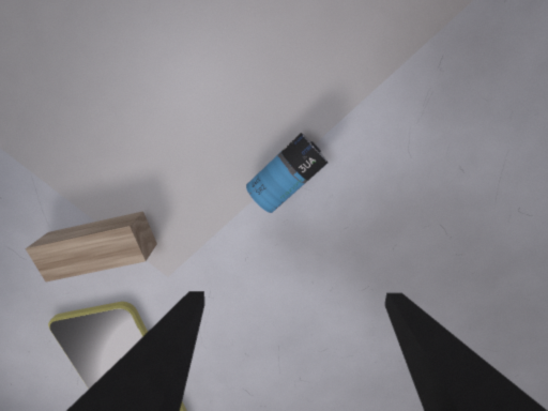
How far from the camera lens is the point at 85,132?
0.701ft

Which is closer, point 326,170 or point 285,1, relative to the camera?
point 285,1

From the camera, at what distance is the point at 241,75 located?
0.200 metres

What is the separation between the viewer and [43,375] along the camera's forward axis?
30.1 centimetres

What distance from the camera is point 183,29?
19.0 cm

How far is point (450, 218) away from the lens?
0.239m

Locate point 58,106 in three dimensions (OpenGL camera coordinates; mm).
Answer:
(-138, 64, -207)

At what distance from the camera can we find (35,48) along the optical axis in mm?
194

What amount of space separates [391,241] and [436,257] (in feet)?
0.131

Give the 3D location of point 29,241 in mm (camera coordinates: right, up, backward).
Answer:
(-186, -27, -246)

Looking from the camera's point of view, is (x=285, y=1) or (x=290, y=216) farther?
(x=290, y=216)

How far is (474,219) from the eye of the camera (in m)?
0.240

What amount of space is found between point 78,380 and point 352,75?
0.354m

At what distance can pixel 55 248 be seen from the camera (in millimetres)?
220

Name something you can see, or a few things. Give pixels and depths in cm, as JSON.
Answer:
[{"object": "phone", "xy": [97, 337], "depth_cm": 27.3}, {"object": "battery", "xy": [286, 173], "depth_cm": 19.8}, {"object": "block", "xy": [93, 246], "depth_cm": 21.9}]

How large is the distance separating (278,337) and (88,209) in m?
0.186

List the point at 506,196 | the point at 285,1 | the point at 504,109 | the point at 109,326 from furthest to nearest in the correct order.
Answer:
the point at 109,326 > the point at 506,196 > the point at 504,109 > the point at 285,1

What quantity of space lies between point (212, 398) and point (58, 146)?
26.2 cm
